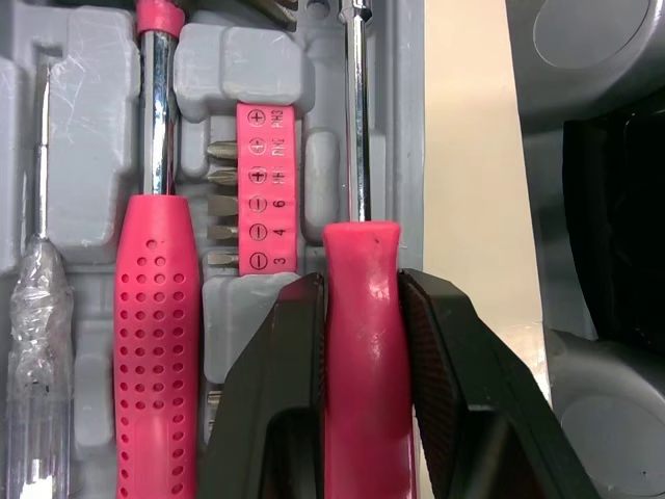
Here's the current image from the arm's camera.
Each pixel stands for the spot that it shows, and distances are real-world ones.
spatial distance the spot at pixel [508, 195] to the spot at pixel [379, 439] ... 3.6 inches
the spot at pixel [399, 347] depth ... 3.4 inches
depth at the spot at pixel [166, 121] ... 4.4 inches
the spot at pixel [379, 439] vs the spot at pixel [101, 111] farther ... The spot at pixel [101, 111]
spatial distance the spot at pixel [166, 121] to the spot at pixel [399, 347] ... 3.4 inches
the spot at pixel [316, 94] z-depth ... 4.7 inches
